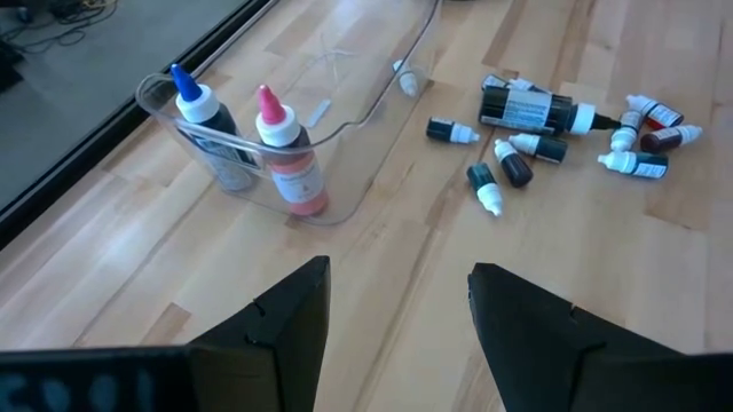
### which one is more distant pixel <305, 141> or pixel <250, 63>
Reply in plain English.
It's pixel <250, 63>.

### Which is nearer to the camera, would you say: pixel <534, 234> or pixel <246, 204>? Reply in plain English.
I'd say pixel <534, 234>.

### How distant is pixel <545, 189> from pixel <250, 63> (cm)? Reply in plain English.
That's roughly 36.6 cm.

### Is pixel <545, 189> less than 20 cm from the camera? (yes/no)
no

